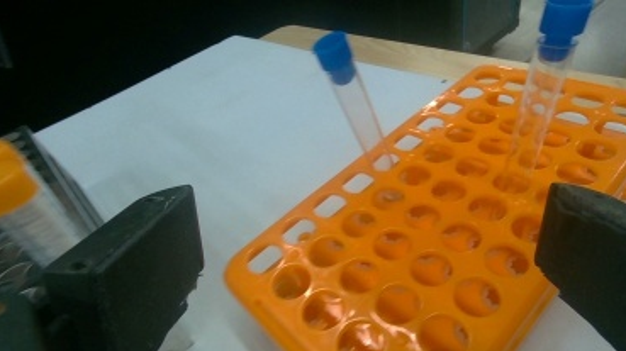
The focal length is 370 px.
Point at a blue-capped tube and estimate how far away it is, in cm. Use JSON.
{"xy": [331, 48], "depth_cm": 16.0}
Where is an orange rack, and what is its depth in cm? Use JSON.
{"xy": [389, 282], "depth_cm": 16.0}
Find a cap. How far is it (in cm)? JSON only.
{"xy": [9, 182], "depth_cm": 13.0}
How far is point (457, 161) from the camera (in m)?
0.206
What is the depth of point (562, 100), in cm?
22.9
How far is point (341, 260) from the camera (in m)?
0.174
